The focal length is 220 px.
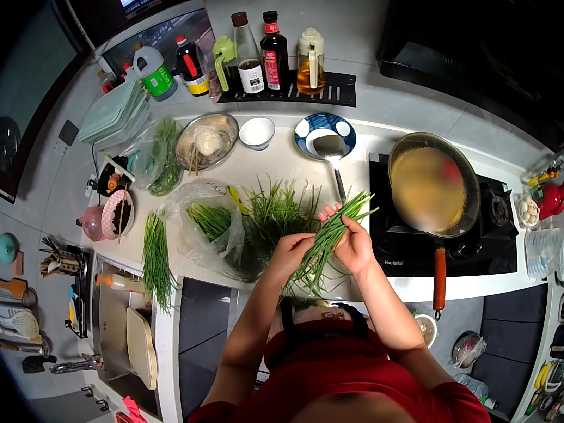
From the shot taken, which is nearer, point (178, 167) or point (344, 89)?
point (344, 89)

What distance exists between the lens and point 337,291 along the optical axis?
60.1cm

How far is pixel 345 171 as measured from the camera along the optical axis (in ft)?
2.41

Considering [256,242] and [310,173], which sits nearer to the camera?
[256,242]

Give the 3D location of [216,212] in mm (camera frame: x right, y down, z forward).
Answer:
(-216, 3, 691)

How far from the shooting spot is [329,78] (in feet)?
1.78

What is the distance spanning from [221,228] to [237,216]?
114 mm

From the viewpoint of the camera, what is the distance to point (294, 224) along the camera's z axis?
25.53 inches

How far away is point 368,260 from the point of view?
369 millimetres

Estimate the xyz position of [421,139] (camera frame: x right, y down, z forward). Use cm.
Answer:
(41.0, -21.6, 52.1)

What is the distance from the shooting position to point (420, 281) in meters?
0.56

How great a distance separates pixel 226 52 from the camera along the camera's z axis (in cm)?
43.8

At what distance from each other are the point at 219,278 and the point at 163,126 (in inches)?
25.46

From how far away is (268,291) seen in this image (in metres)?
0.37

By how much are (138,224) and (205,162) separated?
0.38 metres

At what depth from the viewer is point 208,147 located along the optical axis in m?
0.76

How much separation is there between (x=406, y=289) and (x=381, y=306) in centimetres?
29.5

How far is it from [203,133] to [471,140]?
111.1 cm

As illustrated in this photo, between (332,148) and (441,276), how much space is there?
48.8 cm

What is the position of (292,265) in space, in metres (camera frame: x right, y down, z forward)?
(0.019, 0.098, 0.388)
